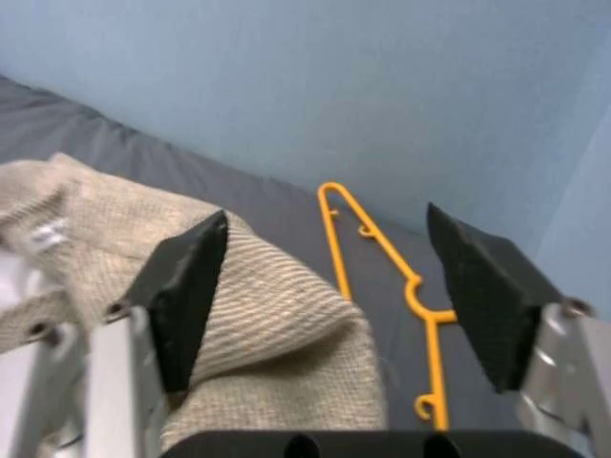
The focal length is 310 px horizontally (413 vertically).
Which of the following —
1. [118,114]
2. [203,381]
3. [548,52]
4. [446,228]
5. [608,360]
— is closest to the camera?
[608,360]

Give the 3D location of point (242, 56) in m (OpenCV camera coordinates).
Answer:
(-0.109, -0.236, 0.560)

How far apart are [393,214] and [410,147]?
0.325 feet

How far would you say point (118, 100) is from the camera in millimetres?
766

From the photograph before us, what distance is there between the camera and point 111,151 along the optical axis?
0.673 m

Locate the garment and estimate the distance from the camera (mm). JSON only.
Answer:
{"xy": [276, 314], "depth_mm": 204}

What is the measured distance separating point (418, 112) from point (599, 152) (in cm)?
21.1

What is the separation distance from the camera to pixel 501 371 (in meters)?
0.091

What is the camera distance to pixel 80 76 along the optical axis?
2.619 ft

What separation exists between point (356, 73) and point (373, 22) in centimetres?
6.0

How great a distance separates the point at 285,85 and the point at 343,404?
44.3 cm

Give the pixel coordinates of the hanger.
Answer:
[389, 248]

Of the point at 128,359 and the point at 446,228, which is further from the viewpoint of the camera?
the point at 446,228

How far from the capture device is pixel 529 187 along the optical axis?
43.7 cm

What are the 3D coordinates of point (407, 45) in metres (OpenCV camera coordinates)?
(0.148, -0.196, 0.435)

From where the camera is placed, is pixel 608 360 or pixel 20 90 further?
pixel 20 90

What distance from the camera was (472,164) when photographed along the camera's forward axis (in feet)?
1.510

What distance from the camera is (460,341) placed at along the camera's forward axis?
37.9 cm

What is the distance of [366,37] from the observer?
45.4 cm
